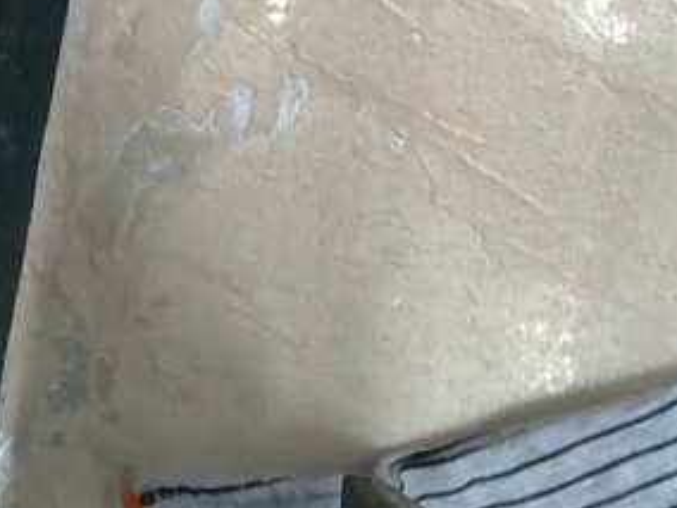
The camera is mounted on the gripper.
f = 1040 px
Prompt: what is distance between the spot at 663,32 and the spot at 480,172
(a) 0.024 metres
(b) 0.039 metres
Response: (b)

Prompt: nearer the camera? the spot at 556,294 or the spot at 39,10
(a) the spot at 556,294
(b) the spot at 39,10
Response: (b)

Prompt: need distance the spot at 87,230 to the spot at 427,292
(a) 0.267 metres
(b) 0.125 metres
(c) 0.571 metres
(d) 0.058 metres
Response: (d)

